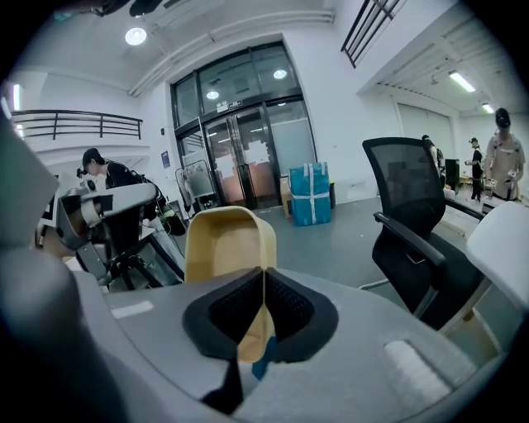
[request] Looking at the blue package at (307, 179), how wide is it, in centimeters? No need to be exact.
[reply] 48 cm.
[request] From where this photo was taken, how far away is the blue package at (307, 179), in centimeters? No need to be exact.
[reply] 155 cm.
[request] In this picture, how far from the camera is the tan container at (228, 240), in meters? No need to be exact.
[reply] 0.15 m.
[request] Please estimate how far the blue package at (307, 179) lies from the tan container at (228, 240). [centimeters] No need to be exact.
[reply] 158 cm.
